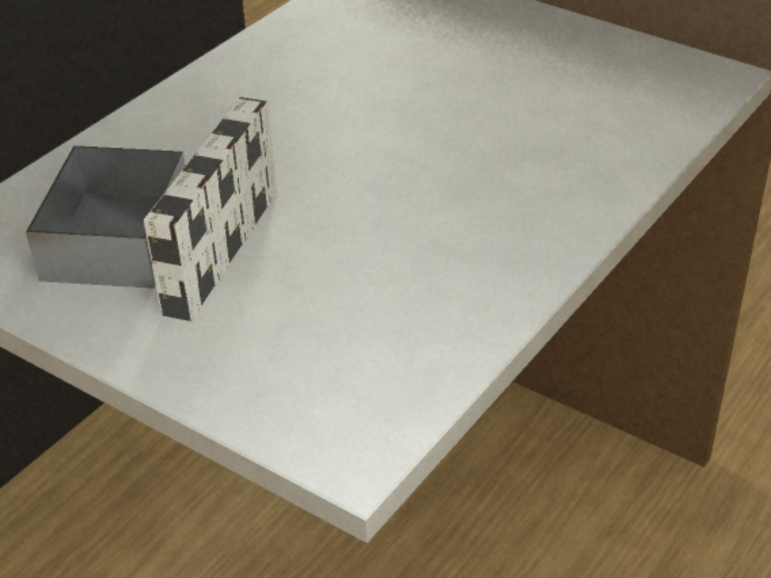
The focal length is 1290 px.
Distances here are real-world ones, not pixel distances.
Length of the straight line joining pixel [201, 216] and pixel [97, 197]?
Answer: Approx. 21cm
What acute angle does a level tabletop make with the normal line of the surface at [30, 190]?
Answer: Approx. 90 deg
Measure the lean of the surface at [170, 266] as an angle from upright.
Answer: Approx. 0 deg
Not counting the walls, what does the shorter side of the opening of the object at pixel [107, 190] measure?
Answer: Approx. 10cm
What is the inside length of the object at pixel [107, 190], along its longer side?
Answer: Approx. 13cm
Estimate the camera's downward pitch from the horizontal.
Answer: Approx. 40 deg
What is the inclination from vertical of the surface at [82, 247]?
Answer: Approx. 0 deg
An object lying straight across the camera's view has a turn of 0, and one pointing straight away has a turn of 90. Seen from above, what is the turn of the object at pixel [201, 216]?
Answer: Approx. 72 deg
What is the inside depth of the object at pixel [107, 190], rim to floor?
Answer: Approx. 5cm
